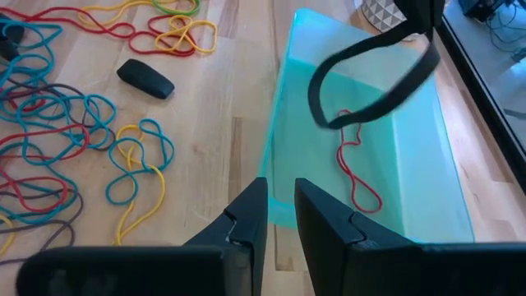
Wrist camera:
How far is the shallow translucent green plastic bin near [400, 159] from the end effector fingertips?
About 10.7 inches

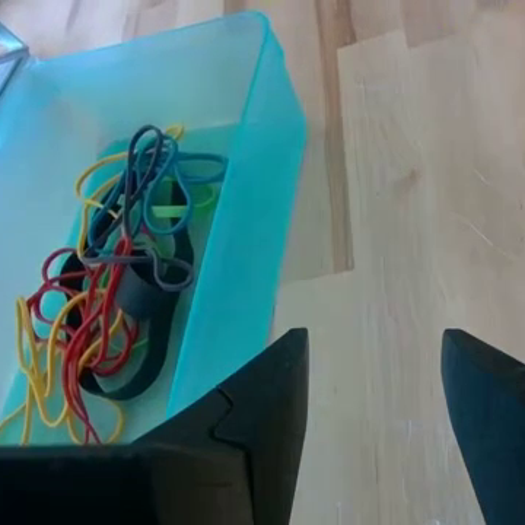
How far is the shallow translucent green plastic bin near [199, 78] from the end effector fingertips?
About 8.9 inches

